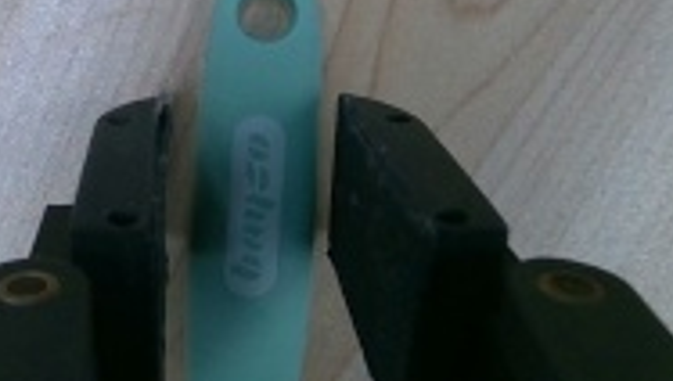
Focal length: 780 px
Query: Guess how far the spot at pixel [610, 242] is from the lens. Roughly is fine.
Result: Roughly 127 millimetres.
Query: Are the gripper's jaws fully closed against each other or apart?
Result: The jaws are apart, with a gap between them.
Query: What's the distance from my viewpoint to the teal handle at [250, 210]? Roughly is fine.
Result: Roughly 95 millimetres.
Query: What's the depth to the spot at pixel [300, 167]? Roughly is fine.
Result: Roughly 96 millimetres.
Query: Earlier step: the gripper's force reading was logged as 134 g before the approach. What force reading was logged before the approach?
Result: 134 g
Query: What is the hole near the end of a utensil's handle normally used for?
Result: Hanging it up
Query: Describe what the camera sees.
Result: Two black gripper jaws sit on either side of a flat teal handle with a hole near its end and a pale label with lettering on it. Beneath them is a light surface with a wood grain pattern.
